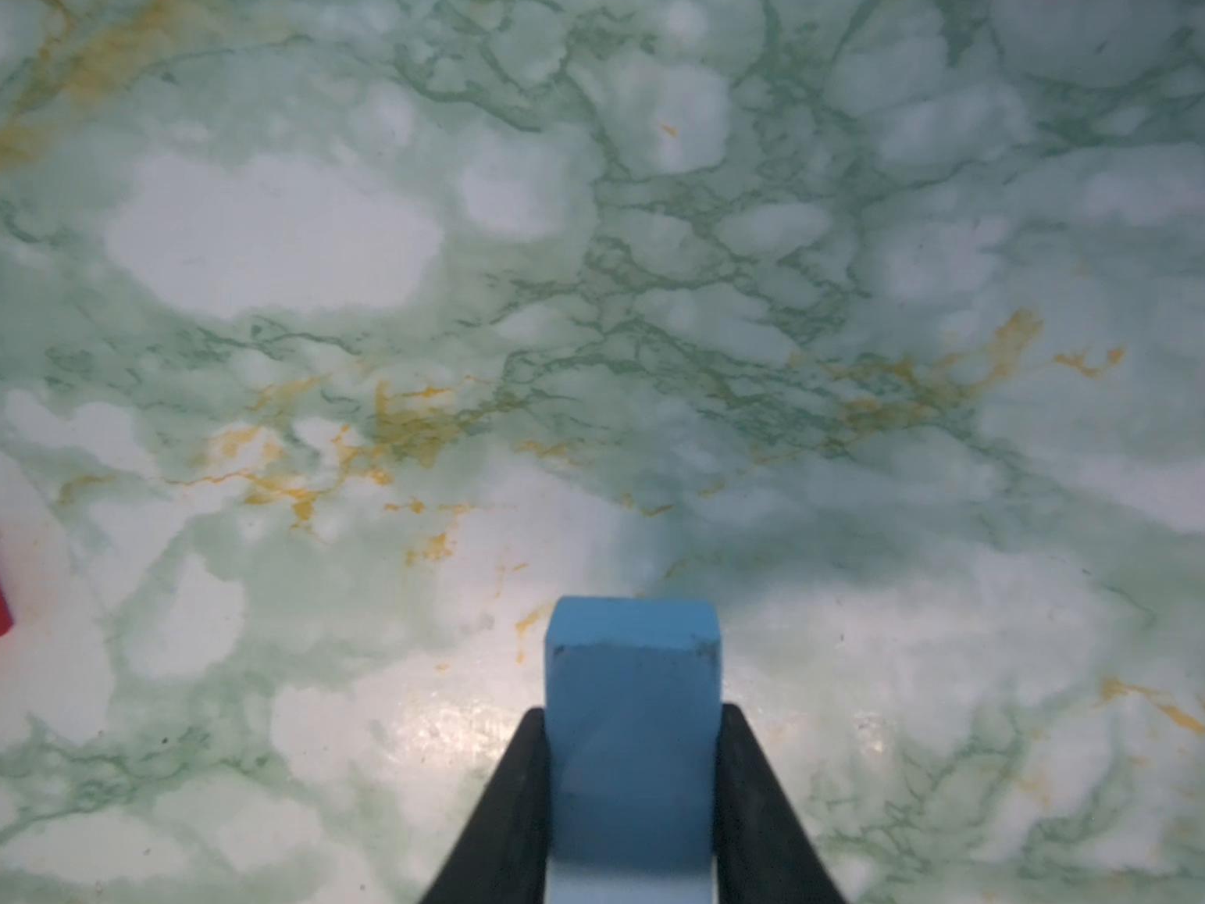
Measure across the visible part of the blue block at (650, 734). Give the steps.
Physical size ≈ 2.5 cm
Edge pixels: (547, 734), (717, 734)
Size in pixels = 717 - 547 = 170 px
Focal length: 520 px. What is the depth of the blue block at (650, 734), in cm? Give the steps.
Distance from the camera = focal length · physical size / size in pixels = 520 · 2.5 / 170 = 7.6 cm
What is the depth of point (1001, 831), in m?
0.127
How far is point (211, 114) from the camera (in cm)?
12.8
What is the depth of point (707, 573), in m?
0.127
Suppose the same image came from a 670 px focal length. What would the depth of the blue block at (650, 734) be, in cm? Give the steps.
Distance from the camera = focal length · physical size / size in pixels = 670 · 2.5 / 170 = 9.9 cm
